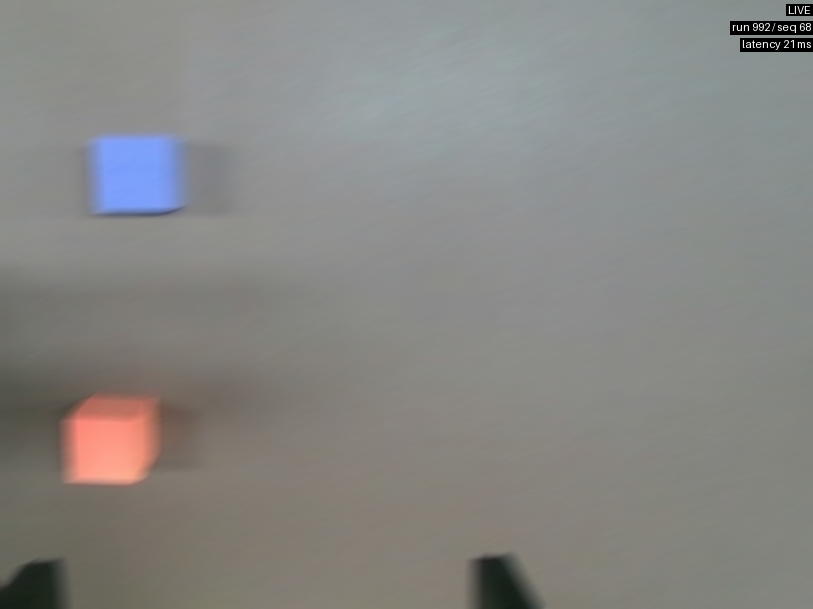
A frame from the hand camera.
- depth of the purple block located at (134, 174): 56.5 centimetres
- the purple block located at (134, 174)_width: 7.0 centimetres
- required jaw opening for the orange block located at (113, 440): 7.9 centimetres
